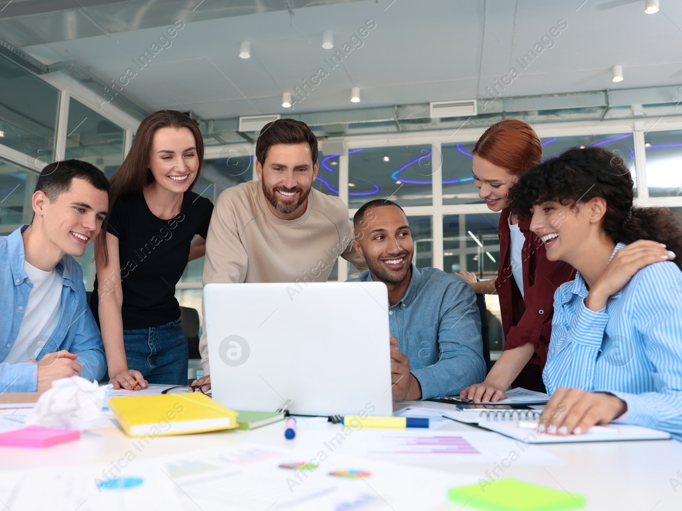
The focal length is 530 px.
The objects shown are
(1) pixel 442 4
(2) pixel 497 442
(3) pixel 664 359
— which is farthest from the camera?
(1) pixel 442 4

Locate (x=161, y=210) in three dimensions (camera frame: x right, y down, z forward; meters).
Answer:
(-0.76, -0.19, 2.26)

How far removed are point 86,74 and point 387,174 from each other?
3.72 m

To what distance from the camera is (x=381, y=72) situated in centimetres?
555

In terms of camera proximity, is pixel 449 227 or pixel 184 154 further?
pixel 449 227

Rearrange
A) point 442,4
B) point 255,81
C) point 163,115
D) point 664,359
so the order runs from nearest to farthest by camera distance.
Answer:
point 664,359, point 163,115, point 442,4, point 255,81

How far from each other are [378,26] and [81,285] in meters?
3.69

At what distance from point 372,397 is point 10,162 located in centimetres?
509

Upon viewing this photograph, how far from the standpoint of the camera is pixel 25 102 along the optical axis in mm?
5051

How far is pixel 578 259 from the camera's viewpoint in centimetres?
149

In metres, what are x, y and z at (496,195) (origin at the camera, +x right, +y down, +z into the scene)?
(0.63, -0.24, 2.17)

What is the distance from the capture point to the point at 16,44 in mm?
4671

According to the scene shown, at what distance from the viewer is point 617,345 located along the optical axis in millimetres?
1275

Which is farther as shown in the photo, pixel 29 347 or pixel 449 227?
pixel 449 227

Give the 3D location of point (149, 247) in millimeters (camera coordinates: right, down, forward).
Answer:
(-807, -34, 2225)

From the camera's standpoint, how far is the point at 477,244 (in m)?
6.73

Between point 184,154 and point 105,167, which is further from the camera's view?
point 105,167

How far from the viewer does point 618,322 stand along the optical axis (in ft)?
4.12

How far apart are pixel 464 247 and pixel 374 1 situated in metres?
3.37

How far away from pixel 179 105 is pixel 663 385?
633 cm

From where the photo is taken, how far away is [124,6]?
406 cm

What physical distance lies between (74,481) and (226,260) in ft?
4.70

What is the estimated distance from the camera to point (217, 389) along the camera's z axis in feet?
3.90
